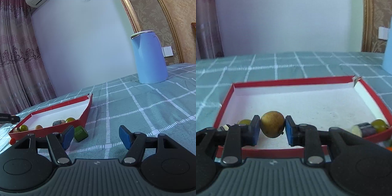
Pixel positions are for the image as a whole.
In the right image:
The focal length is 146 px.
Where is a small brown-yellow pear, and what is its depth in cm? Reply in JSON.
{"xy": [272, 124], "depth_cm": 12.8}
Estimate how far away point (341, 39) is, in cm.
100.5
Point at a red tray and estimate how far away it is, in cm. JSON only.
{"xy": [292, 81], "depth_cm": 34.2}
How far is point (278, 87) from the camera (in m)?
0.344
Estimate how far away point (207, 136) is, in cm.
8.1
